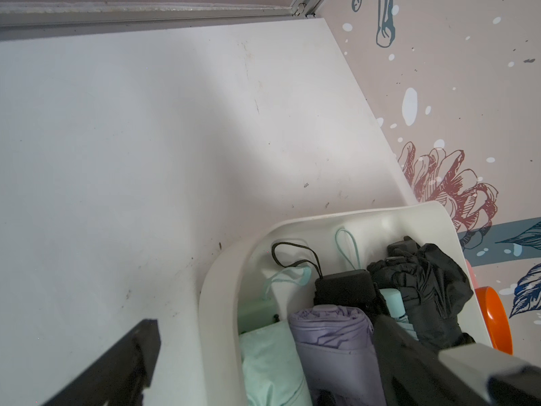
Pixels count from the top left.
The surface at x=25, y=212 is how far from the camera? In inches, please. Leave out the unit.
5.2

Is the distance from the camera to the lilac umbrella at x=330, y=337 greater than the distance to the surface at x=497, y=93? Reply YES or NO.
NO

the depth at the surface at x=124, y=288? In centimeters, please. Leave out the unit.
15.2

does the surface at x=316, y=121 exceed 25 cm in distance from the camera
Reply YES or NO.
YES

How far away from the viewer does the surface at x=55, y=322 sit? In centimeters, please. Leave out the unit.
12.9

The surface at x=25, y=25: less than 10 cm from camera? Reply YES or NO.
NO

